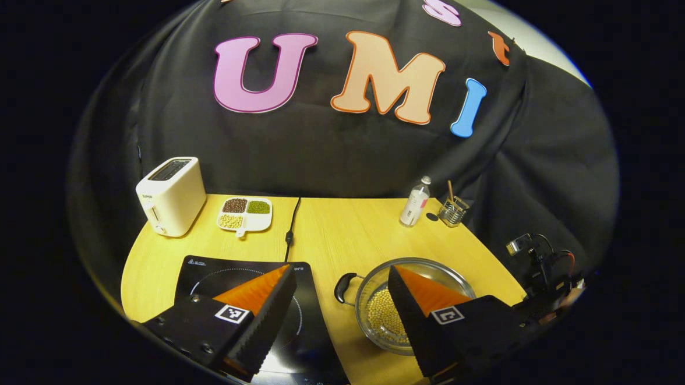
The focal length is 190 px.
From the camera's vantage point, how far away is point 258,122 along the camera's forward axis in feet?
1.43

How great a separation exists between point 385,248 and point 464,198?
687 mm

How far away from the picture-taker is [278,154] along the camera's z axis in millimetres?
509

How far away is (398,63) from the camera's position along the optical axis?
38.9 cm

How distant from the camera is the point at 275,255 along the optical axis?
1.233 feet

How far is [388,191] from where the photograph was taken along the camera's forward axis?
69.9 centimetres

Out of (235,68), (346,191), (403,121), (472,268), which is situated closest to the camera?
(235,68)

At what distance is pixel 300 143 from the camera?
503mm

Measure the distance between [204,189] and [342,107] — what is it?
1.659 feet

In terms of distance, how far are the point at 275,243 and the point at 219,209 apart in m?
0.23

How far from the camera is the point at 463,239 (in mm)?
519

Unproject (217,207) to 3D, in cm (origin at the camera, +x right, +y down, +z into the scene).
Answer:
(-37.7, 5.4, 47.1)

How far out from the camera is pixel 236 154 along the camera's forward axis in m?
0.47

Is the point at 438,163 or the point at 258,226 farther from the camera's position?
the point at 438,163

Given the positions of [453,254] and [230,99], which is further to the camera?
[453,254]

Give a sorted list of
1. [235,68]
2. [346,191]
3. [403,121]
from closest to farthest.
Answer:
[235,68]
[403,121]
[346,191]

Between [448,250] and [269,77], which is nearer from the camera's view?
[269,77]

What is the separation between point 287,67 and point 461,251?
0.77 m

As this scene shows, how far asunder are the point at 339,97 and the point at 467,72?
1.687 feet

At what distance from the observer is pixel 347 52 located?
1.175 feet

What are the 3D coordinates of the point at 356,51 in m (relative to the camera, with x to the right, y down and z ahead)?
(0.037, -0.417, 0.351)

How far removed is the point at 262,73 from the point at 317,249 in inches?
20.79

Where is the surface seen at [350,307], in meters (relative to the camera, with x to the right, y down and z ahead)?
(0.016, 0.247, 0.291)
